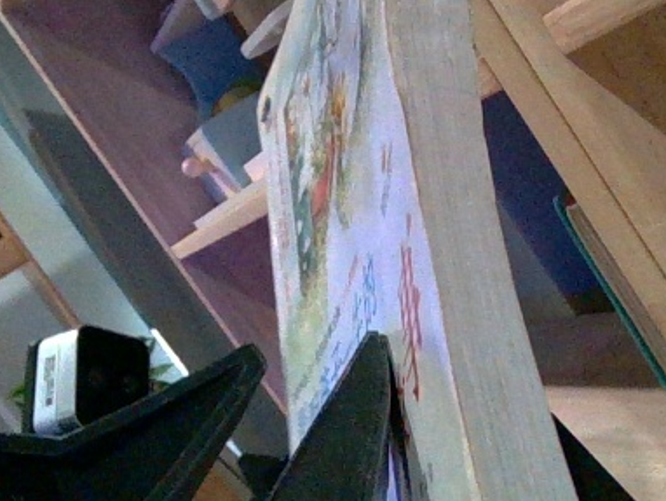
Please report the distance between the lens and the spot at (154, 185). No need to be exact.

79 cm

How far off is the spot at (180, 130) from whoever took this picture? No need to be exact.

81 cm

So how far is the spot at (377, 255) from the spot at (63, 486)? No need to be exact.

16 cm

